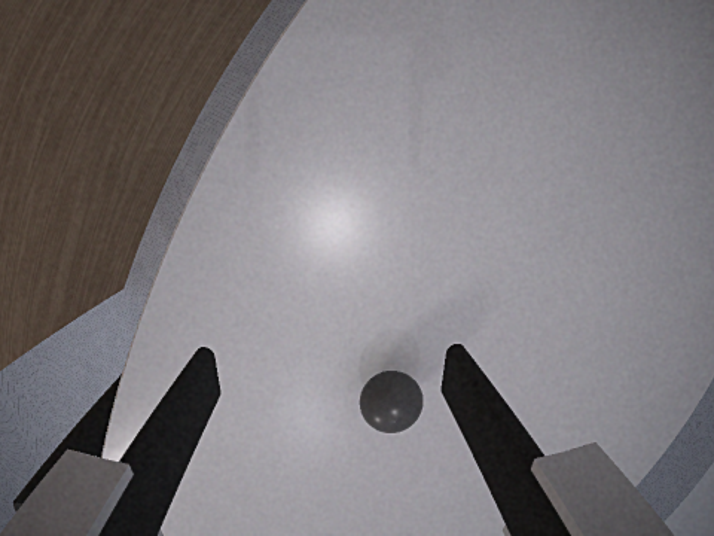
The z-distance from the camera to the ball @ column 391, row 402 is 19.0 centimeters.
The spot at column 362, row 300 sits 21.2 centimeters from the camera.
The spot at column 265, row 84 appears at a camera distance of 17.6 centimeters.
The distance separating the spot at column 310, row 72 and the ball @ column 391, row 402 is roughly 19.2 centimeters.
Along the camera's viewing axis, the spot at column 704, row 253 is 24.2 centimeters out.
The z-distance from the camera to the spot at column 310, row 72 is 17.7 centimeters.
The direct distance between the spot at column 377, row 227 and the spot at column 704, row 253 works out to 35.2 centimeters.
